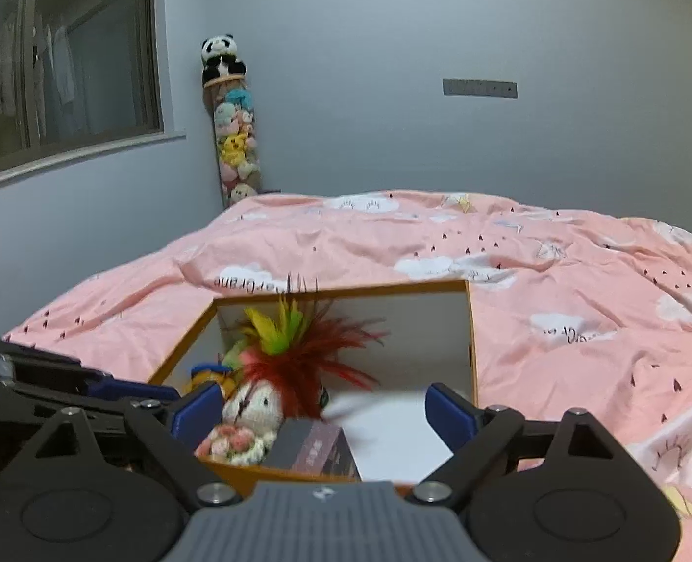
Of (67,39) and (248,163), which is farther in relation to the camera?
(248,163)

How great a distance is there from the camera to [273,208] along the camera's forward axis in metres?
1.238

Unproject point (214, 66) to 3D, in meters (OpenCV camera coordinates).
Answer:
(-0.804, -1.376, 1.935)

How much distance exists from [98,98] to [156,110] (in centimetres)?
40.5

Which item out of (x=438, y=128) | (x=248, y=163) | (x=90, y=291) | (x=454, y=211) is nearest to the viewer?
(x=90, y=291)

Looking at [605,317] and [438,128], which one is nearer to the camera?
[605,317]

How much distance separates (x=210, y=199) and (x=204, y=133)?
0.432 m

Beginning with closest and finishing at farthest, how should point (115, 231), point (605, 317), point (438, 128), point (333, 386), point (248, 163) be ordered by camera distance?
1. point (333, 386)
2. point (605, 317)
3. point (115, 231)
4. point (438, 128)
5. point (248, 163)

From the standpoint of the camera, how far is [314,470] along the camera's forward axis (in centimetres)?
23.1

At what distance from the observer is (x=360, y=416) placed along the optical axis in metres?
0.367

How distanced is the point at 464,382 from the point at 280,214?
895 millimetres

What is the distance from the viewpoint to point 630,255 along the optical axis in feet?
2.329

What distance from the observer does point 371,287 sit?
14.49 inches

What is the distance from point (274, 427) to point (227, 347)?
0.167 metres

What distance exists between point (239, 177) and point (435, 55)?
1421 mm

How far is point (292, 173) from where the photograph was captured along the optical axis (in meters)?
2.270

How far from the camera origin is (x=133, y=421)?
75 mm

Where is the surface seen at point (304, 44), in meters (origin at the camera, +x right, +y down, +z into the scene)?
(-0.233, -1.469, 1.927)

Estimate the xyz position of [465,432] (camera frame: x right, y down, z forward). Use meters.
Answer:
(0.036, 0.044, 0.098)

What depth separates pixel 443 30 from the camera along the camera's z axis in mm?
1699

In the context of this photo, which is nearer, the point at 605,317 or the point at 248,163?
the point at 605,317

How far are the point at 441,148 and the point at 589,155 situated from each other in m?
0.909

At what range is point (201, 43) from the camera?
6.304ft
